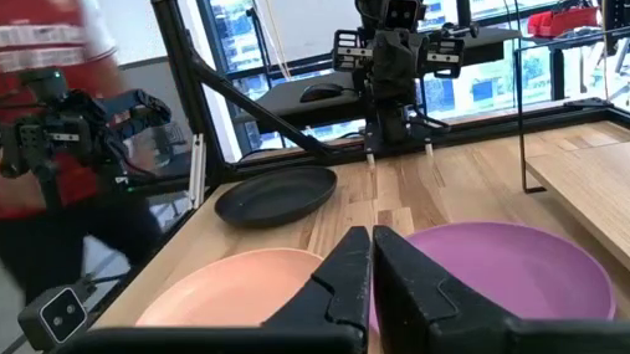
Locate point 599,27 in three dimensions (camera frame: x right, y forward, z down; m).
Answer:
(1.470, 1.990, -0.771)

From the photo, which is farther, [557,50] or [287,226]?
[557,50]

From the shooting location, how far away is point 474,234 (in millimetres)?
410

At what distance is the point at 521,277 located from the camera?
34.9 centimetres

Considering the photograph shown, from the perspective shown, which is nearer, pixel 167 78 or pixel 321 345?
pixel 321 345

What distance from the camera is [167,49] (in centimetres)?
72.9

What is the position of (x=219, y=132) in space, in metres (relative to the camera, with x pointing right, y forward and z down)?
(-0.189, 0.809, -0.089)

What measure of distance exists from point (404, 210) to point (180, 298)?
0.294m

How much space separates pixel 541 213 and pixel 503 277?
14.2cm

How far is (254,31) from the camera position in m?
3.397

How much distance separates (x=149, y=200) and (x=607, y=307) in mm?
817

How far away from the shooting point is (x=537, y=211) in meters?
0.456

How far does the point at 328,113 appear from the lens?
1051mm

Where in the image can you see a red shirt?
[10, 82]

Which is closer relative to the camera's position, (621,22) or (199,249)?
(199,249)

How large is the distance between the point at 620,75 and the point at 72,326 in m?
3.554

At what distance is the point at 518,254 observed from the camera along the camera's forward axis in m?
0.375

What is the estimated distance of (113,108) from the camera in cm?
85.3
